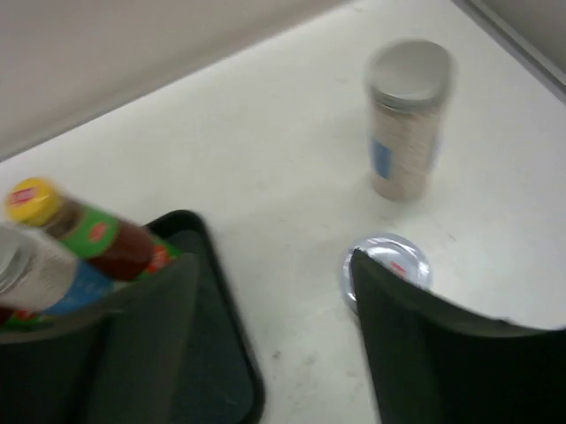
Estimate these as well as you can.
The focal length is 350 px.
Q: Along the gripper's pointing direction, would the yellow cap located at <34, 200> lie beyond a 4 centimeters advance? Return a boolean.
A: true
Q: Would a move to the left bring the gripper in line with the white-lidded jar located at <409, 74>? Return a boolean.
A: false
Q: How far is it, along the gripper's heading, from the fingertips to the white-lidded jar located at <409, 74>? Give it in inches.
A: about 6.0 inches
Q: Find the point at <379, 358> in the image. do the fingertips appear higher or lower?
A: higher
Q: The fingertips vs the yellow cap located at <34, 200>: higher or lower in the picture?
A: lower
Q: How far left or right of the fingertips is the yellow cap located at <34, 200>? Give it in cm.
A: left by 15.3 centimeters
